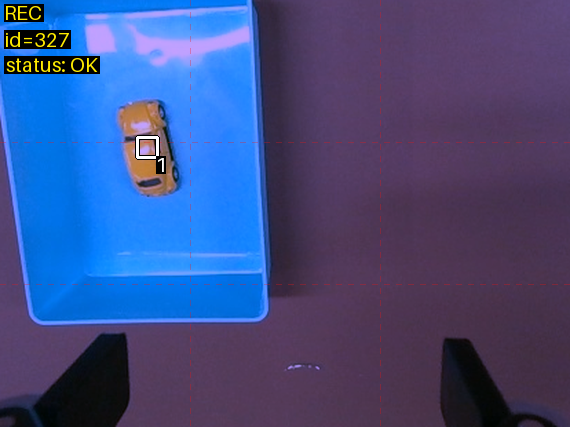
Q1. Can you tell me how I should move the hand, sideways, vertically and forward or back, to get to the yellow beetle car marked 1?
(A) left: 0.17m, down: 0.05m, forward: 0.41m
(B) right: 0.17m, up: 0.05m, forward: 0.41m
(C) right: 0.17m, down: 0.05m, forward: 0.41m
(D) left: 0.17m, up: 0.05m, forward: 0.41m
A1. D

